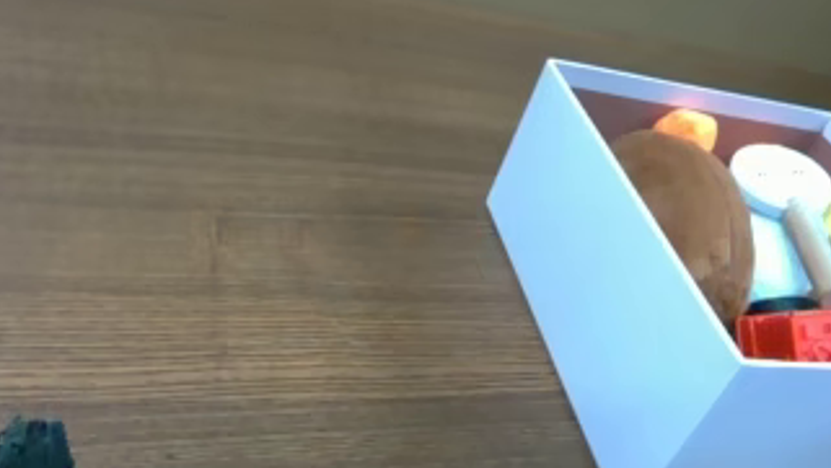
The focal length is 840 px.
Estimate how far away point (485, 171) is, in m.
0.482
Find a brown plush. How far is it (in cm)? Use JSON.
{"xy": [679, 177], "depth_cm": 37.1}
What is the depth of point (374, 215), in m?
0.416
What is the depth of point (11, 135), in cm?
37.2
